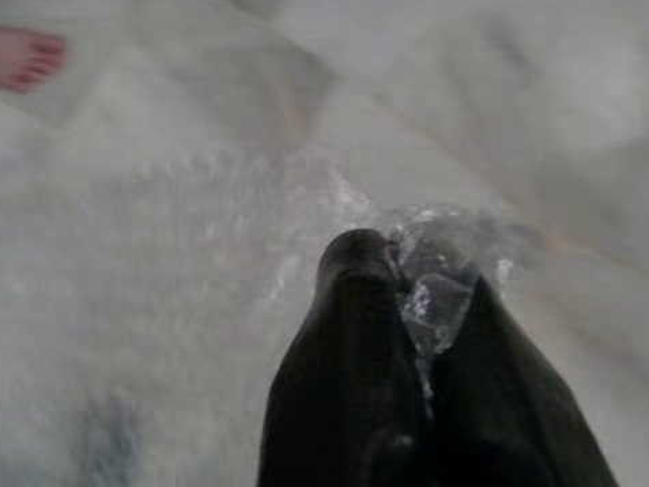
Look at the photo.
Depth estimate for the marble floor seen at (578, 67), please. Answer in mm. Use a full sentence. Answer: Measured from the camera, the marble floor seen at (578, 67) is 781 millimeters away.
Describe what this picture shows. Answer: Two black gripper fingers hold a piece of crumpled clear plastic above a pale floor, with more see-through plastic lying to the left and part of a bare foot at the upper left.
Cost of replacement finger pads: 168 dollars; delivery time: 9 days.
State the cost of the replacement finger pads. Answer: 168 dollars
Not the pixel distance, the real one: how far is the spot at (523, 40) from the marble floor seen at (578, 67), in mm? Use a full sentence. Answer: Going straight from the spot at (523, 40) to the marble floor seen at (578, 67) covers 87 millimeters.
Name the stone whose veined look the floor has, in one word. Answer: Marble
